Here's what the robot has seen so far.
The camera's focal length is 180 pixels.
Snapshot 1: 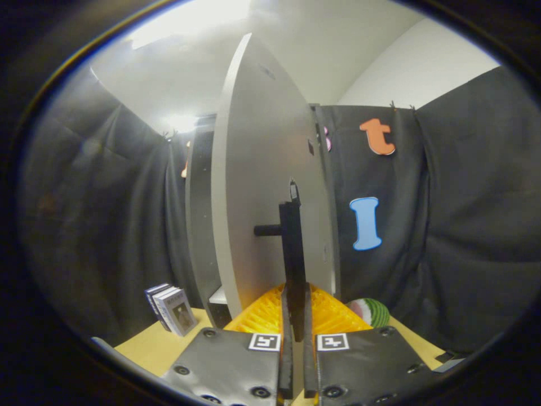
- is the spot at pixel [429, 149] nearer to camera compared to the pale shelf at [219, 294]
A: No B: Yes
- A
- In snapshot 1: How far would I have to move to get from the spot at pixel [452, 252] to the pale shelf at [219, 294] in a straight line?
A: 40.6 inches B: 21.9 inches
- A
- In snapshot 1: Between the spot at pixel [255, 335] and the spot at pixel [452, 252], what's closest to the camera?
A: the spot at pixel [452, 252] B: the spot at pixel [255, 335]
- B
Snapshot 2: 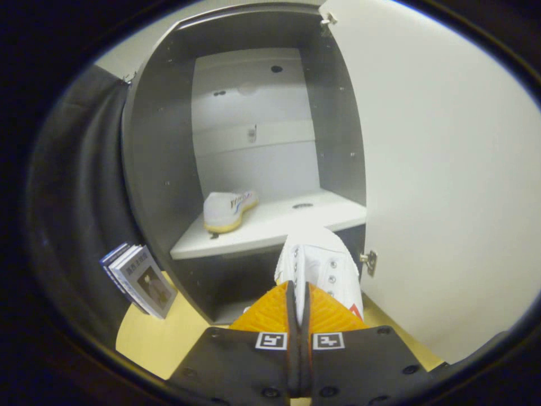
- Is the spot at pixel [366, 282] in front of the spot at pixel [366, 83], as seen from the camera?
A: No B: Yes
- A
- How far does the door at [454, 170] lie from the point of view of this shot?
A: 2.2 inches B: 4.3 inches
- B
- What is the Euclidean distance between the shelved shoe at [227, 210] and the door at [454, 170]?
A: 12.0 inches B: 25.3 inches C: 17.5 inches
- A
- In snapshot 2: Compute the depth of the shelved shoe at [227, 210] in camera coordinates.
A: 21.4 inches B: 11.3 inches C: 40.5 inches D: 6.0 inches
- B
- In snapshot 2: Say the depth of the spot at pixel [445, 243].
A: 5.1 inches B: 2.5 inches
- A
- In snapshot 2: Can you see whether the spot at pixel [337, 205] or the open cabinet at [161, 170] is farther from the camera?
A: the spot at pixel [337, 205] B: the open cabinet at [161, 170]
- A
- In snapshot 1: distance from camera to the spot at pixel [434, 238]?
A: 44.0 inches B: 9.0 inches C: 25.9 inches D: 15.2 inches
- C
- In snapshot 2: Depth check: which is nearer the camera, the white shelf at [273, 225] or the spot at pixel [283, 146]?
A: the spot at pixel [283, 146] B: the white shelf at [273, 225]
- B
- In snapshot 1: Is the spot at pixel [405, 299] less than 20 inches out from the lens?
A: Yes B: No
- B
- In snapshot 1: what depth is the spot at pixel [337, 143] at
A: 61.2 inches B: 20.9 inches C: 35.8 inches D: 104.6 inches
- C
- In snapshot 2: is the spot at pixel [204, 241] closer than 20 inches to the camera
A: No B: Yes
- B
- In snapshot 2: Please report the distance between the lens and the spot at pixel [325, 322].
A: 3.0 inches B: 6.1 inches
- A
